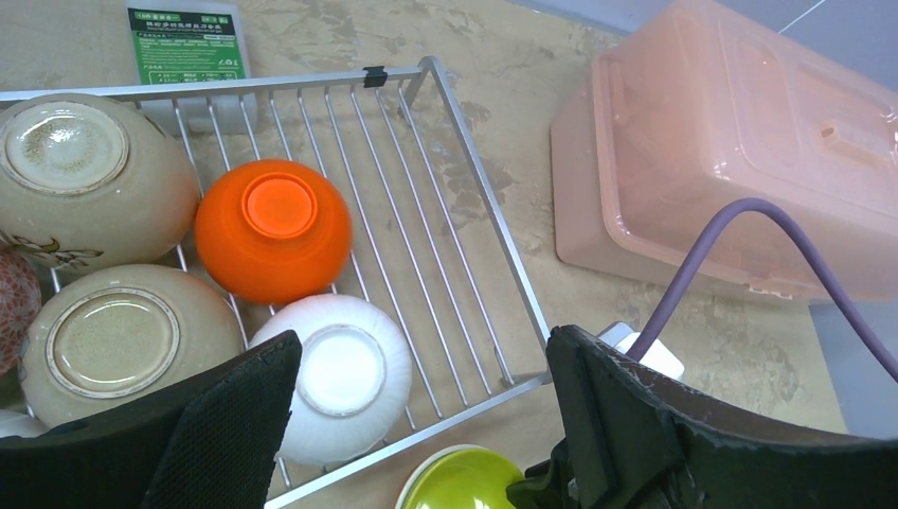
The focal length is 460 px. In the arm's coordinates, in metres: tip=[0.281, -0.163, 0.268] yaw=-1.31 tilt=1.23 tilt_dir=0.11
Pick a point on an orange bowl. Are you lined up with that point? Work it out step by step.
Orange bowl: at (272, 214)
Going straight down, the gripper lands at: (347, 380)
Gap right in the picture ≈ -0.056 m
Gap up in the picture ≈ 0.102 m
Picture right, in the arm's axes = (cos(yaw), sin(yaw)) = (cos(-1.31), sin(-1.31)) = (0.258, -0.966)
Picture up, in the arm's axes = (-sin(yaw), cos(yaw)) = (0.966, 0.258)
Move = gap right × picture right + gap up × picture up = -0.056 × (0.258, -0.966) + 0.102 × (0.966, 0.258) = (0.084, 0.080) m
Goal = tip + move = (0.281, -0.163) + (0.084, 0.080) = (0.365, -0.083) m
Length of the move = √(0.084² + 0.080²) = 0.116 m
Lined up (within 0.02 m)? 0.116 ≥ 0.02, so no
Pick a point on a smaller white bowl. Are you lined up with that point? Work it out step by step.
Smaller white bowl: at (23, 426)
Going straight down, the gripper lands at: (347, 380)
Gap right in the picture ≈ -0.159 m
Gap up in the picture ≈ -0.028 m
Picture right, in the arm's axes = (cos(yaw), sin(yaw)) = (cos(-1.31), sin(-1.31)) = (0.258, -0.966)
Picture up, in the arm's axes = (-sin(yaw), cos(yaw)) = (0.966, 0.258)
Move = gap right × picture right + gap up × picture up = -0.159 × (0.258, -0.966) + (-0.028) × (0.966, 0.258) = (-0.068, 0.146) m
Goal = tip + move = (0.281, -0.163) + (-0.068, 0.146) = (0.213, -0.017) m
Length of the move = √((-0.068)² + 0.146²) = 0.161 m
Lined up (within 0.02 m)? 0.161 ≥ 0.02, so no
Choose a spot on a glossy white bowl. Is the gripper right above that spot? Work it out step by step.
Glossy white bowl: at (354, 379)
Going straight down, the gripper lands at: (347, 380)
Gap right in the picture ≈ 0.004 m
Gap up in the picture ≈ 0.001 m
Picture right, in the arm's axes = (cos(yaw), sin(yaw)) = (cos(-1.31), sin(-1.31)) = (0.258, -0.966)
Picture up, in the arm's axes = (-sin(yaw), cos(yaw)) = (0.966, 0.258)
Move = gap right × picture right + gap up × picture up = 0.004 × (0.258, -0.966) + 0.001 × (0.966, 0.258) = (0.002, -0.004) m
Goal = tip + move = (0.281, -0.163) + (0.002, -0.004) = (0.283, -0.167) m
Length of the move = √(0.002² + (-0.004)²) = 0.004 m
Lined up (within 0.02 m)? 0.004 < 0.02, so yes
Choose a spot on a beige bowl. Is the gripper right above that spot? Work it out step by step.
Beige bowl: at (97, 177)
Going straight down, the gripper lands at: (347, 380)
Gap right in the picture ≈ -0.149 m
Gap up in the picture ≈ 0.103 m
Picture right, in the arm's axes = (cos(yaw), sin(yaw)) = (cos(-1.31), sin(-1.31)) = (0.258, -0.966)
Picture up, in the arm's axes = (-sin(yaw), cos(yaw)) = (0.966, 0.258)
Move = gap right × picture right + gap up × picture up = -0.149 × (0.258, -0.966) + 0.103 × (0.966, 0.258) = (0.061, 0.171) m
Goal = tip + move = (0.281, -0.163) + (0.061, 0.171) = (0.342, 0.008) m
Length of the move = √(0.061² + 0.171²) = 0.182 m
Lined up (within 0.02 m)? 0.182 ≥ 0.02, so no
